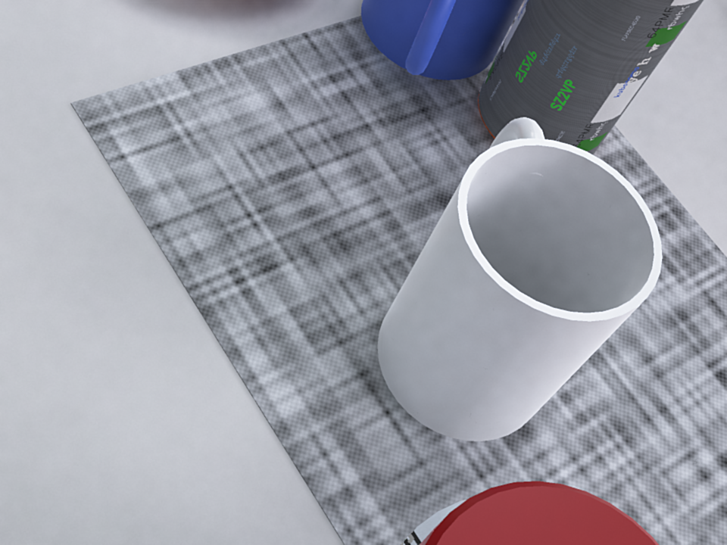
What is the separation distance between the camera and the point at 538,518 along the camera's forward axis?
0.782 ft

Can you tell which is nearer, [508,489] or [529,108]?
[508,489]

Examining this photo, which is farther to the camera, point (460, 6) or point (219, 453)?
point (460, 6)

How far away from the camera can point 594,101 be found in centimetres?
45.8

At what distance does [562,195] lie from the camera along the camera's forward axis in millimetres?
389

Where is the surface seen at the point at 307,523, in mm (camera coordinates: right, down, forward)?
(-21, 93, 380)

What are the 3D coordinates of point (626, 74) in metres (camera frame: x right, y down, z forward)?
(0.114, -0.086, 0.445)

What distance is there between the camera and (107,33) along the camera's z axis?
1.569 feet

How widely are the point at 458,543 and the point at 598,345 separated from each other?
149 millimetres

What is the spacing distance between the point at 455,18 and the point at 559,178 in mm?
134

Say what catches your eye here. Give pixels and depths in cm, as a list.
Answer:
- mug [544, 247]: 41.3 cm

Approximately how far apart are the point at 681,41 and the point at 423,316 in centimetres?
30.0

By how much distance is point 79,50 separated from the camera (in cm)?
46.9

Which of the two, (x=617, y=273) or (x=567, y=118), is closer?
(x=617, y=273)

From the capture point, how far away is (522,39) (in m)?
0.461

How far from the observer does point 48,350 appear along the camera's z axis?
38.9 cm

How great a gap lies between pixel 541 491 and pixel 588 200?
16.7 cm

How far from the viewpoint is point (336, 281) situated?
1.437ft
